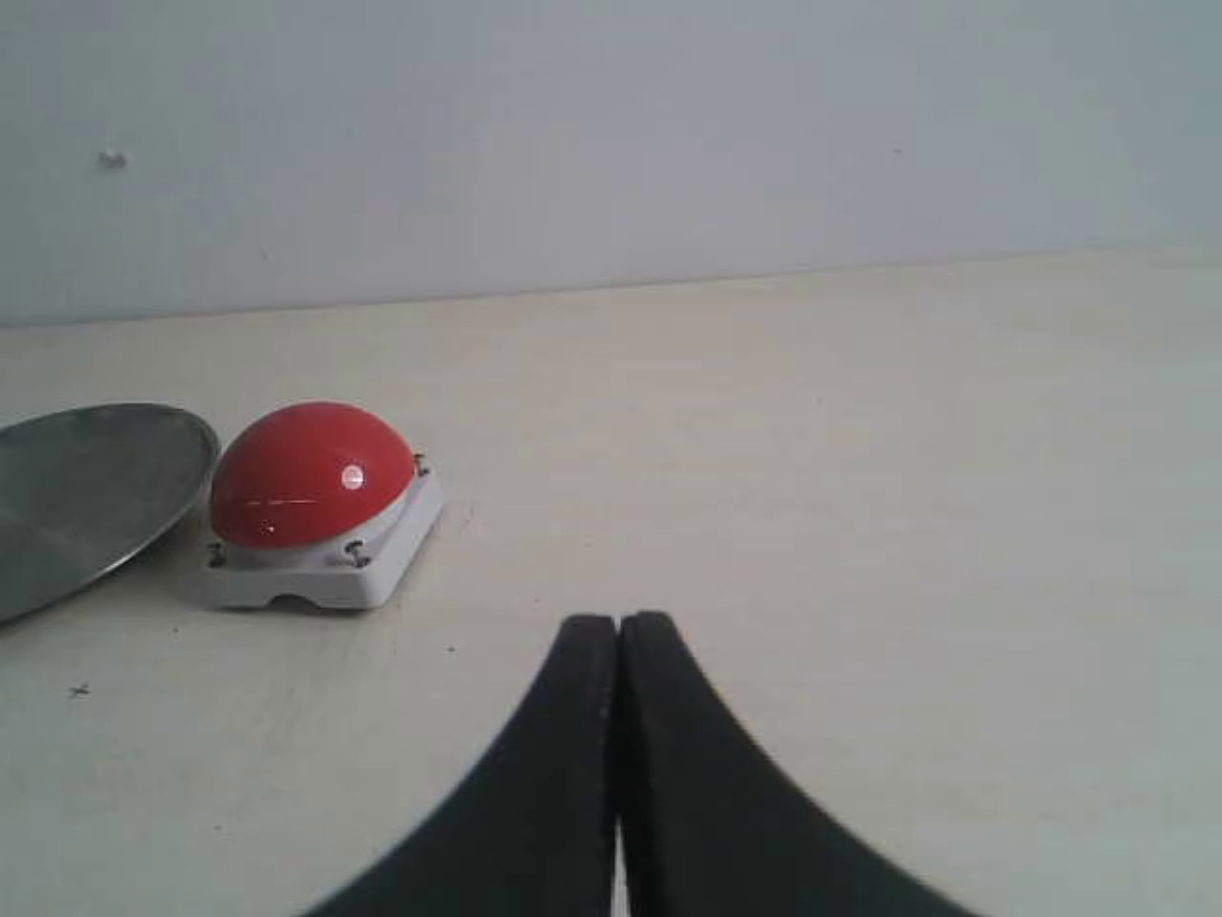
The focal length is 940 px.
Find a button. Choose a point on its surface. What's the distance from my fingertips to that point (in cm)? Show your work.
Where the fingertips would meet: pixel (620, 689), depth ~ 12.0 cm
Button: pixel (310, 476), depth ~ 40.1 cm
Forward = object depth - fingertip depth = 40.1 - 12.0 = 28.1 cm
Right of the fingertips ~ -12.8 cm
Down from the fingertips ~ -1.2 cm
Total distance = sqrt(forward**2 + right**2 + down**2) = sqrt(28.1**2 + (-12.8)**2 + (-1.2)**2) = 30.9 cm
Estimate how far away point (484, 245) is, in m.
0.688
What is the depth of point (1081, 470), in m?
0.442
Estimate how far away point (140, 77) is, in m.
0.640
